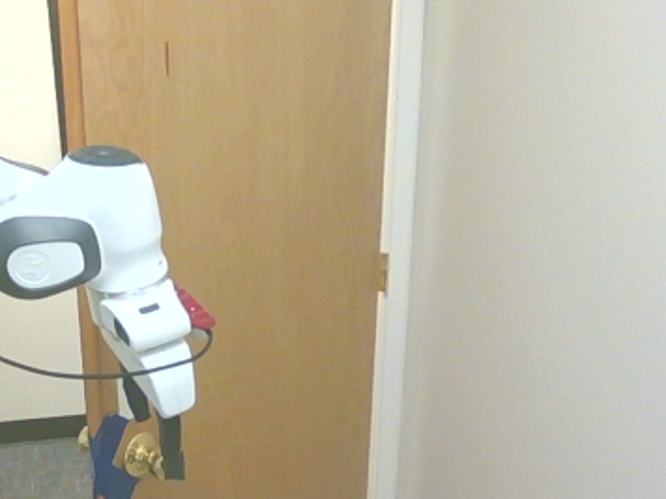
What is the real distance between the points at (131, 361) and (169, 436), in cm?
9.4
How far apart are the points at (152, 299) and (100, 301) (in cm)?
5.3
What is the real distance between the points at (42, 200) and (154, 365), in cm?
18.6
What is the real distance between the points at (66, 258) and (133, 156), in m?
0.12
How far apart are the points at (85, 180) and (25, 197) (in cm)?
6.0
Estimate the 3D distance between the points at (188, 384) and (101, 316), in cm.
11.2
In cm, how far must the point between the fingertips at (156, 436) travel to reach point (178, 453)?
5.0
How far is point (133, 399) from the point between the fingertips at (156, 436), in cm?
5.3
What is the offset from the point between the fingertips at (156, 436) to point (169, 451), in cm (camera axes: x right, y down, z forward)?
1.9, 1.0, -4.8
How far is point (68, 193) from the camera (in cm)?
66.9
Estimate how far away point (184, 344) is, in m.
0.72
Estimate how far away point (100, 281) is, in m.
0.72
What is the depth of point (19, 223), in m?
0.66
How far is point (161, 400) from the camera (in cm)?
72.4
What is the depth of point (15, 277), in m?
0.67
